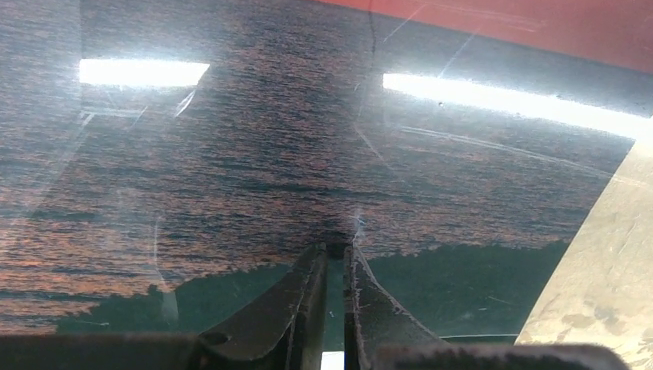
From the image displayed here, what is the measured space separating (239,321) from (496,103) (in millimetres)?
95

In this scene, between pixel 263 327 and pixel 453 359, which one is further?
pixel 263 327

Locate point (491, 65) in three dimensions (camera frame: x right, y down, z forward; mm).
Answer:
(47, -34, 120)

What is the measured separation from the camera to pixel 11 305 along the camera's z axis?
150 millimetres

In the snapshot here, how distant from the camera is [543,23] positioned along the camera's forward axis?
4.50 inches

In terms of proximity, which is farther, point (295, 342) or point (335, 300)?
point (335, 300)

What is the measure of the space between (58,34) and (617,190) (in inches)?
7.23

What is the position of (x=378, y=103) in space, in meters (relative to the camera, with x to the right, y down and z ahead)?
(0.015, -0.023, 0.123)

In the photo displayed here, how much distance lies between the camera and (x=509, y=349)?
0.032 metres

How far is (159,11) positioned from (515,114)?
0.338ft

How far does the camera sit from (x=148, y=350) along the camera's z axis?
33 millimetres

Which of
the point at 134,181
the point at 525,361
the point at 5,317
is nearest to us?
the point at 525,361

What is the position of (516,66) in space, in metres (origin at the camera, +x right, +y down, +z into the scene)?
(0.055, -0.034, 0.120)

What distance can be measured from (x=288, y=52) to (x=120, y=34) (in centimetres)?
4.1

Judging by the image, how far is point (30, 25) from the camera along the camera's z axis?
10.5 centimetres

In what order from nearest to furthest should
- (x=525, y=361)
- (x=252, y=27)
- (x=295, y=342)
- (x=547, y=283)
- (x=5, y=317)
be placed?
(x=525, y=361)
(x=295, y=342)
(x=252, y=27)
(x=5, y=317)
(x=547, y=283)

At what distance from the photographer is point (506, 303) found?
177mm

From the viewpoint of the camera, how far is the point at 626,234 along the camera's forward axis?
0.548 feet

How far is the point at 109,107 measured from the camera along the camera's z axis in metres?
0.117

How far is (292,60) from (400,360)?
9.6 cm

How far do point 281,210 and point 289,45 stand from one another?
0.052 metres

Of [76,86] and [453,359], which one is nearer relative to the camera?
[453,359]

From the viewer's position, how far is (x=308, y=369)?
0.088 metres
